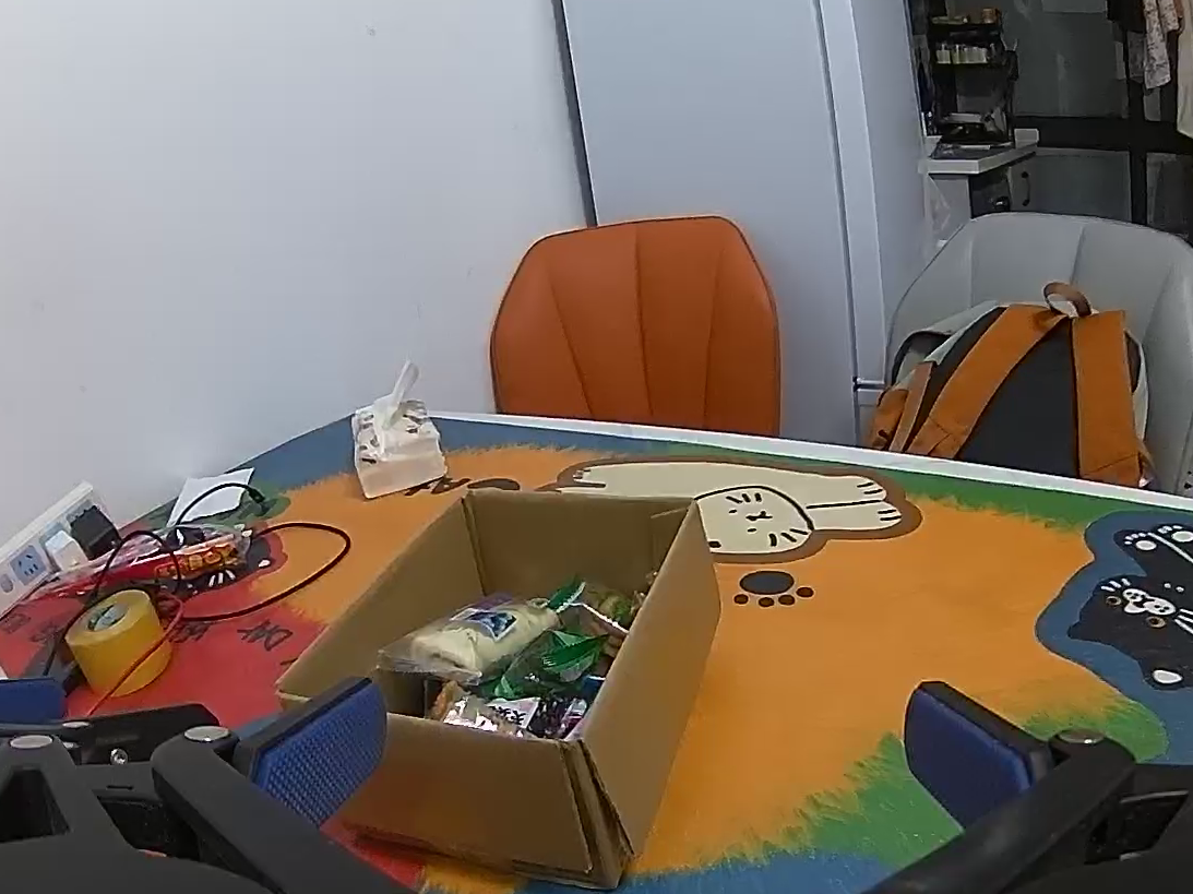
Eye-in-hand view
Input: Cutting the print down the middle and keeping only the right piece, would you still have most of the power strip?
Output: No
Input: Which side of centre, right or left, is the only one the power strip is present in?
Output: Left
